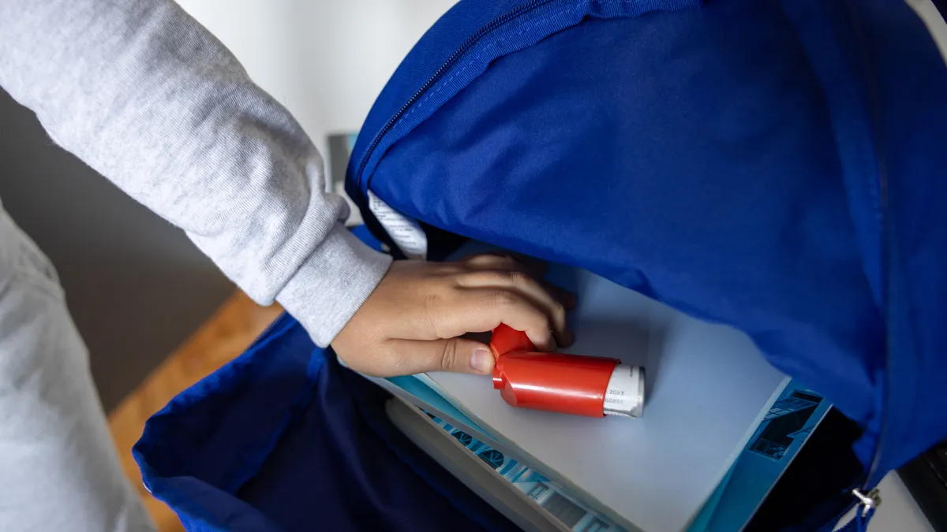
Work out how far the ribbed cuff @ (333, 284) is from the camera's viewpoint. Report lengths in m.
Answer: Around 0.354 metres.
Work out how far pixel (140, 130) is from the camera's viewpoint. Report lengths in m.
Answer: Around 0.315 metres.
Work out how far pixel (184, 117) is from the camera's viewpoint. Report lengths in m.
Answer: Around 0.319 metres.
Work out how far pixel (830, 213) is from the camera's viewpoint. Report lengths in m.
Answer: Around 0.259 metres.
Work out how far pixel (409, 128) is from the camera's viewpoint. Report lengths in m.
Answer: Around 0.350 metres.
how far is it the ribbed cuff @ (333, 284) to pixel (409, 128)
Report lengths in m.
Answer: Around 0.082 metres.
